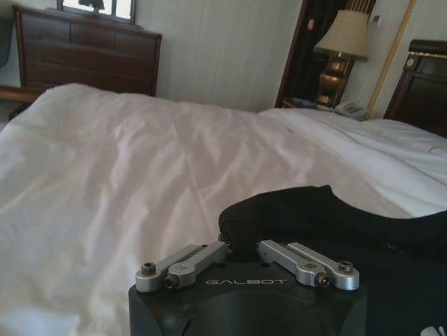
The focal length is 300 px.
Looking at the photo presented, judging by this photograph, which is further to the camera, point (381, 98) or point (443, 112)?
point (381, 98)

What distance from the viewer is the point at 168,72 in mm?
3242

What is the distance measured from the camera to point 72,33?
8.002 ft

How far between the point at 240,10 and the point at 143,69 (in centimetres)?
129.7

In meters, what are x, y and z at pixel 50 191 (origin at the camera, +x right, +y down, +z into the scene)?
(-0.330, 0.044, 0.557)

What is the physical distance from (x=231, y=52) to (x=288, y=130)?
231.6cm

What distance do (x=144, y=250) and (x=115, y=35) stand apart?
100.65 inches

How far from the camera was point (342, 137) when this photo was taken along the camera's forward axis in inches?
47.22

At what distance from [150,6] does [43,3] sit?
957 mm

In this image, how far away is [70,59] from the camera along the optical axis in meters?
2.51

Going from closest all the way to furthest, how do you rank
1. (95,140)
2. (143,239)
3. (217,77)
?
(143,239)
(95,140)
(217,77)

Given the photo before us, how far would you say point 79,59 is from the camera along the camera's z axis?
2530mm

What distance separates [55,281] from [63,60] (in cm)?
262.5

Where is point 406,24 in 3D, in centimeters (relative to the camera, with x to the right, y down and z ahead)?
(128.1, -100.2, 205.8)

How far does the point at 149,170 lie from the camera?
0.72 metres

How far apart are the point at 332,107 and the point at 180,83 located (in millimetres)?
1714

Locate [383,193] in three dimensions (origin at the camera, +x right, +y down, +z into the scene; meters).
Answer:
(0.504, 0.081, 0.926)

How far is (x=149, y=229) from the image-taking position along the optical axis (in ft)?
1.70

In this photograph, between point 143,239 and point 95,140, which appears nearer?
point 143,239

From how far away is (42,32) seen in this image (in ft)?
7.81

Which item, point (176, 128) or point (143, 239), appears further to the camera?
point (176, 128)

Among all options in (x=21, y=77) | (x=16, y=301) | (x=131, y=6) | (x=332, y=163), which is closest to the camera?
(x=16, y=301)

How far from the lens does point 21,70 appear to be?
2450 millimetres
